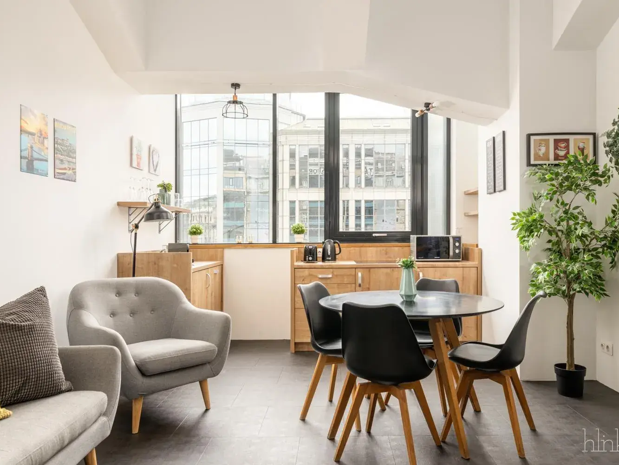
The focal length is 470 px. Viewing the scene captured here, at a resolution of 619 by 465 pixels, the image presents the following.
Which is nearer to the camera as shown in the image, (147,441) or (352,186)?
(147,441)

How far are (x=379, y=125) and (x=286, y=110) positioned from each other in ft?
3.63

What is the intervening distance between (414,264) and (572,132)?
187 cm

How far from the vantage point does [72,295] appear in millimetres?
2948

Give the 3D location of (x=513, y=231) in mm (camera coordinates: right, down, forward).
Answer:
(1650, -10, 3777)

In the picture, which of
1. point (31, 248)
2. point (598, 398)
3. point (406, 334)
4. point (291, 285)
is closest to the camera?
point (406, 334)

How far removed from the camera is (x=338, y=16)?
3261 mm

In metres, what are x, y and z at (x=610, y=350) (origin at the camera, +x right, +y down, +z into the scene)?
(2.23, 0.88, 3.47)

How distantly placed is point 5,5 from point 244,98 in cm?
318

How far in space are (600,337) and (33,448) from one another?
3.76 metres

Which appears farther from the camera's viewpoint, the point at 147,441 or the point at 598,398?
the point at 598,398

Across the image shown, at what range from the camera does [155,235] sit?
4.77m

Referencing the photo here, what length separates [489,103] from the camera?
12.8 feet

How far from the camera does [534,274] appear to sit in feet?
11.7

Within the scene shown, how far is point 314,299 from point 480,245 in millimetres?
2160

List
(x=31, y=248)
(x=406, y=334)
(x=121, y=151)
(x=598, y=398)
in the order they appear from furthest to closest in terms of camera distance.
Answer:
(x=121, y=151)
(x=598, y=398)
(x=31, y=248)
(x=406, y=334)

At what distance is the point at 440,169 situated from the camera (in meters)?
5.46

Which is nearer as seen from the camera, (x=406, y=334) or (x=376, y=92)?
(x=406, y=334)

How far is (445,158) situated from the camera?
5.45 metres

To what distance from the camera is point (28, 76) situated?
2688mm

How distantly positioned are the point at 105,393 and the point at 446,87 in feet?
11.0

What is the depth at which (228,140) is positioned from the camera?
5.50 meters

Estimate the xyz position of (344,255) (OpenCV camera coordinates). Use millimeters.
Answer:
(396, 252, 5240)
